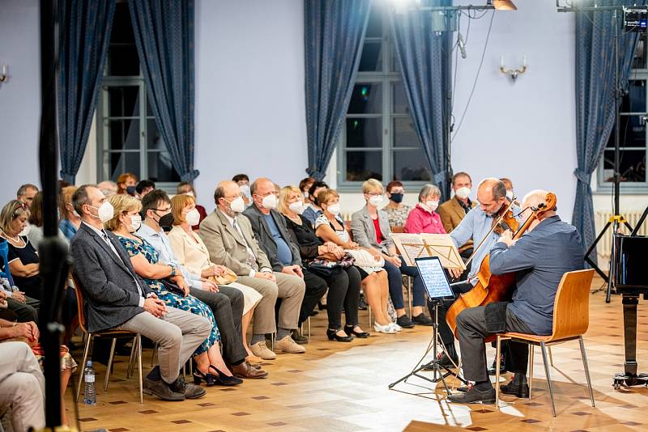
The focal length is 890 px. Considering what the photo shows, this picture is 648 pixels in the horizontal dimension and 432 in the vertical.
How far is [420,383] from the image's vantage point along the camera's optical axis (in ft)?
18.3

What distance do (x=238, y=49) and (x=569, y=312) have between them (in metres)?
7.27

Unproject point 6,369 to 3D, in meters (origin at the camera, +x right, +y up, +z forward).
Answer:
(-1.24, -0.60, 3.47)

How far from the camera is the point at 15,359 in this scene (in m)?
3.53

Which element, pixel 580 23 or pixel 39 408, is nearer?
pixel 39 408

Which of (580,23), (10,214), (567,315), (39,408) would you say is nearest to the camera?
(39,408)

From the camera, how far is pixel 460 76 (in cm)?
1105

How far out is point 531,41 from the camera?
1098cm

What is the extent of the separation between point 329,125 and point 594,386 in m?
6.28

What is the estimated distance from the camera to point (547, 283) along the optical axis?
15.9 feet

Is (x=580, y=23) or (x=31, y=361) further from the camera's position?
(x=580, y=23)

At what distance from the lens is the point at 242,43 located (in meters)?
11.2

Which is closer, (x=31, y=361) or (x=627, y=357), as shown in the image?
(x=31, y=361)

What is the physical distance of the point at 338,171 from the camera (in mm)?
11492

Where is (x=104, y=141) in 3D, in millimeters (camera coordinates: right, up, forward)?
(-2942, 1006, 11898)

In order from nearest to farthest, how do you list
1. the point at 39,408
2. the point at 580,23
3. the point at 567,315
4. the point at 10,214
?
the point at 39,408 < the point at 567,315 < the point at 10,214 < the point at 580,23

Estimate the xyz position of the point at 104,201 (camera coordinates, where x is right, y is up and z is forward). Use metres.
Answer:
(-1.24, 0.08, 5.00)

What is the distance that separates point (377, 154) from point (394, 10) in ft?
6.30

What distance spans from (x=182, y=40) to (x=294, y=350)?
5.72 metres

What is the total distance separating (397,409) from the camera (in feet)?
16.0

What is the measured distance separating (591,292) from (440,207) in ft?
7.64

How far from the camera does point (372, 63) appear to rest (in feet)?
38.1

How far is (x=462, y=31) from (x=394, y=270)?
14.0 ft
